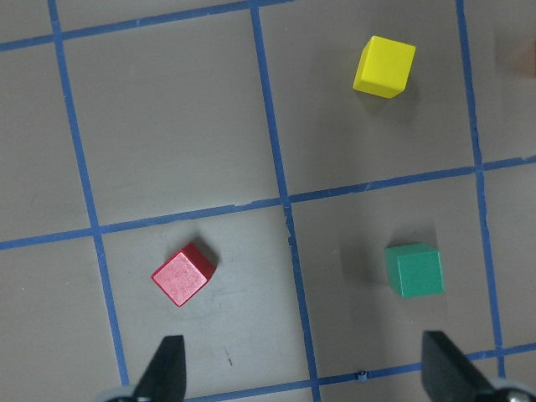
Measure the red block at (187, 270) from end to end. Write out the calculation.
Real size ≈ 6.1 cm
Edge pixels: (165, 292), (203, 256)
Apparent size = √((203 - 165)² + (292 - 256)²) = 52 px
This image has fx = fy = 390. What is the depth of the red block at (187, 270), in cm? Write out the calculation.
Distance from the camera = focal length · real size / apparent size = 390 · 6.1 / 52 = 45.8 cm
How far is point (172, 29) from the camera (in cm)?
46.7
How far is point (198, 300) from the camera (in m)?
0.49
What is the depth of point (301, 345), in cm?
49.5
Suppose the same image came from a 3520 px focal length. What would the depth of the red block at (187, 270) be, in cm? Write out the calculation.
Distance from the camera = focal length · real size / apparent size = 3520 · 6.1 / 52 = 412.9 cm
